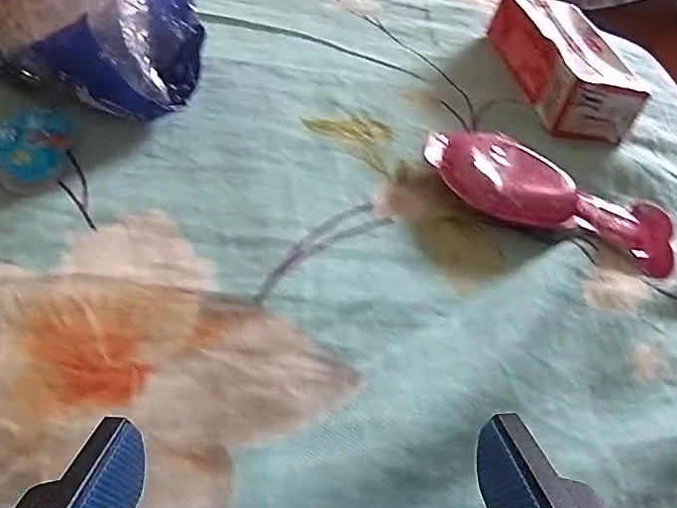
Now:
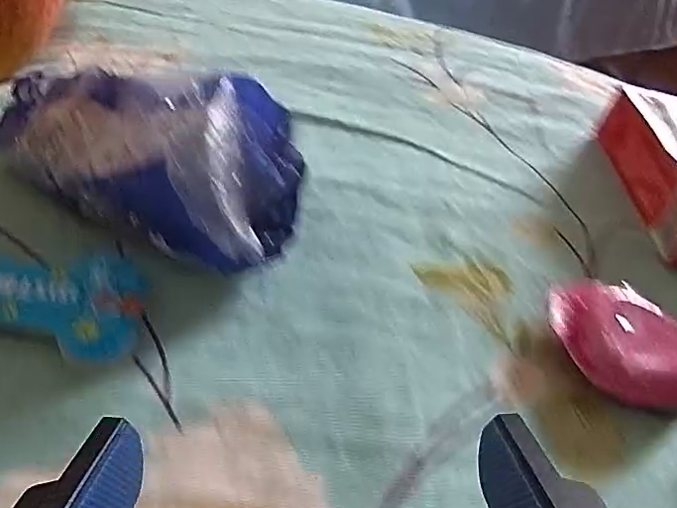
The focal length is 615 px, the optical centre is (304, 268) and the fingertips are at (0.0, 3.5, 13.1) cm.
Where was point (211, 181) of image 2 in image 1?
[123, 29]
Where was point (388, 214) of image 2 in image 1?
[283, 83]
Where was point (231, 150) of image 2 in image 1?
[140, 8]
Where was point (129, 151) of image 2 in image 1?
[60, 16]
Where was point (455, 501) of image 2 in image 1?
[333, 283]
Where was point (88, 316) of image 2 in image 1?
[23, 148]
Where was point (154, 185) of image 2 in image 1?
[79, 38]
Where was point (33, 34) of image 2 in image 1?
out of view
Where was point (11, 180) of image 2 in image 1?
out of view
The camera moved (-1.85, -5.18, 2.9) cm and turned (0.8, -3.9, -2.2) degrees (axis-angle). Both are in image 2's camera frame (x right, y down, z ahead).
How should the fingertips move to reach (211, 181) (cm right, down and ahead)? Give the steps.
In image 1: (123, 29)
Lens distortion: too large to triangulate
Depth by eye ≈ 14.6 cm
Right of the camera = (x - centre x) · depth / focal length = (211 - 304) · 14.6 / 615 = -2.2 cm
Down from the camera = (y - centre y) · depth / focal length = (181 - 268) · 14.6 / 615 = -2.1 cm
From the fingertips = (right, down, depth) - fingertips = (-2.2, -2.1, 14.6) - (0.0, 3.5, 13.1) = (-2.2, -5.6, 1.5) cm
Between the fingers? no
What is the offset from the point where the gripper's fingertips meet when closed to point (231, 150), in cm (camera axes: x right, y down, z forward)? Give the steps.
In image 1: (140, 8)
Lens distortion: too large to triangulate
Depth by eye ≈ 15.0 cm
Right of the camera = (x - centre x) · depth / focal length = (231 - 304) · 15.0 / 615 = -1.8 cm
Down from the camera = (y - centre y) · depth / focal length = (150 - 268) · 15.0 / 615 = -2.9 cm
From the fingertips = (right, down, depth) - fingertips = (-1.8, -2.9, 15.0) - (0.0, 3.5, 13.1) = (-1.8, -6.4, 1.9) cm
Between the fingers? no
